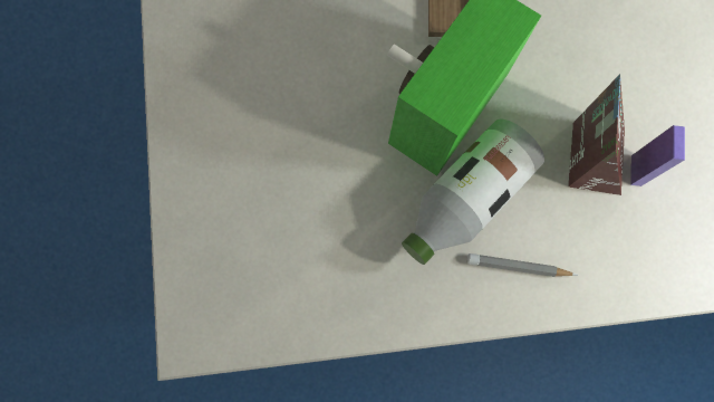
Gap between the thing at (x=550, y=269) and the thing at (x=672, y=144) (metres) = 0.113
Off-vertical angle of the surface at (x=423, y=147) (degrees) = 0
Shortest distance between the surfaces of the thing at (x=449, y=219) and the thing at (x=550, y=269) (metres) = 0.015
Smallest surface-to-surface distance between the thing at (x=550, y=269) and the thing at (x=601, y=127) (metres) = 0.085
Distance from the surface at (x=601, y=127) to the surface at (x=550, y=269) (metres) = 0.144
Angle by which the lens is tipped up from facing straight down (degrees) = 14
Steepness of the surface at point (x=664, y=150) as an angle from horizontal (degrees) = 90
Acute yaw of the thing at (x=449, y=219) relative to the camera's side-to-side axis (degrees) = 46
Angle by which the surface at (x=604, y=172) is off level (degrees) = 90
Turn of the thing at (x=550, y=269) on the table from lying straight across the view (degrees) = 8
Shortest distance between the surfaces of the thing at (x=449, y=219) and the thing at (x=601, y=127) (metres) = 0.037
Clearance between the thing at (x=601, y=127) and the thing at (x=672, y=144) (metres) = 0.008
